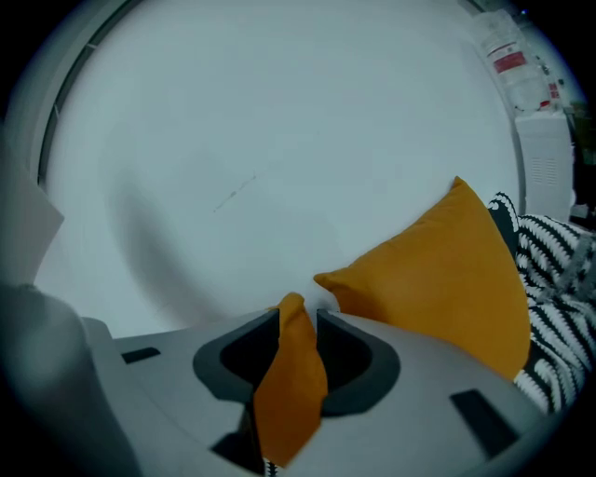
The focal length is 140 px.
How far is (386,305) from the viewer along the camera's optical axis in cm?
17.1

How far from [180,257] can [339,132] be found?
0.377 meters

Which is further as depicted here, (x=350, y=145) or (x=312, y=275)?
(x=312, y=275)

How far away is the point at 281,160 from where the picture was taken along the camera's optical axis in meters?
0.198

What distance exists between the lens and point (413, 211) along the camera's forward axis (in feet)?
0.725

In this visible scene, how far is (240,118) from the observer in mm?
174

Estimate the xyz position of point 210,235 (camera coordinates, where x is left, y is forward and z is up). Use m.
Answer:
(0.158, 0.230, 0.014)

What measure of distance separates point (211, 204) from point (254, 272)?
144mm

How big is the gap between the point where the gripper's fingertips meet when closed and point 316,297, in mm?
178

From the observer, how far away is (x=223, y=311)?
281 millimetres

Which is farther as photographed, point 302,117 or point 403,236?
point 403,236

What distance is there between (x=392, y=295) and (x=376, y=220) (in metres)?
0.128

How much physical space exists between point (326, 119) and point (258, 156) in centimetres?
12.3

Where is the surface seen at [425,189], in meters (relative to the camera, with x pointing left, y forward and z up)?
(-0.247, 0.209, 0.104)

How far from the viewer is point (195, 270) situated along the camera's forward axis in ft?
0.821

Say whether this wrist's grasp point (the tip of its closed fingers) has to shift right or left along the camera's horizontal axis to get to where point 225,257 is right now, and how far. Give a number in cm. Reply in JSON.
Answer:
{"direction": "left", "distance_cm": 12.8}

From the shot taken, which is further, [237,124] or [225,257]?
[225,257]

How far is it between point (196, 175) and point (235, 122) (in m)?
0.110

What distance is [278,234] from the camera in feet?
0.762

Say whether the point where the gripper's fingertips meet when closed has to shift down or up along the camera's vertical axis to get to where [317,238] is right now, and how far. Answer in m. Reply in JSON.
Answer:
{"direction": "up", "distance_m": 0.059}

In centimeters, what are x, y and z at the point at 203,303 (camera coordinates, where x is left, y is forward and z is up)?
(22.0, 27.5, -14.0)

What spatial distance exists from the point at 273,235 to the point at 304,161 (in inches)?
5.06

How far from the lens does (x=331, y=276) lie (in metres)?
0.237

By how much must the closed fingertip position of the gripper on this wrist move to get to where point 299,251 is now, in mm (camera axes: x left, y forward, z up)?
(-9, 135, 39)

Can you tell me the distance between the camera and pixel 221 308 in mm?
278
